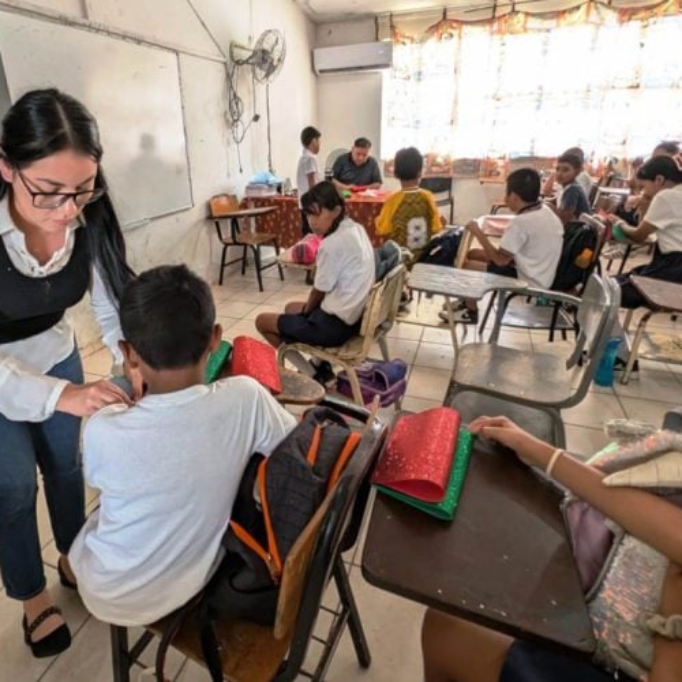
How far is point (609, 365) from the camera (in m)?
2.71
